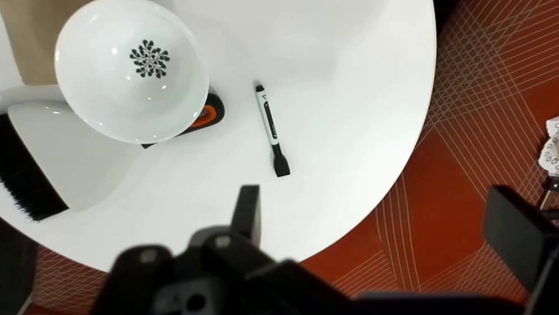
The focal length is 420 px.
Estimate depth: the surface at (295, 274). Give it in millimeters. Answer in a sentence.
From where the picture was taken, the surface at (295, 274) is about 94 mm away.
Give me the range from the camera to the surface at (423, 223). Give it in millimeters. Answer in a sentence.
The image puts the surface at (423, 223) at a depth of 958 mm.
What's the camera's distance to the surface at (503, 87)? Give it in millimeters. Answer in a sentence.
The surface at (503, 87) has a depth from the camera of 800 mm.
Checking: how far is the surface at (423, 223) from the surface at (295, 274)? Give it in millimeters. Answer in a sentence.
Going straight from the surface at (423, 223) to the surface at (295, 274) covers 934 mm.
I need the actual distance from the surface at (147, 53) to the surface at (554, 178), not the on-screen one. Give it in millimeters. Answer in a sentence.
Going straight from the surface at (147, 53) to the surface at (554, 178) covers 866 mm.
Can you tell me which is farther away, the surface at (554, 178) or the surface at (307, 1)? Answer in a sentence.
Of the surface at (554, 178) and the surface at (307, 1), the one farther from the camera is the surface at (554, 178).
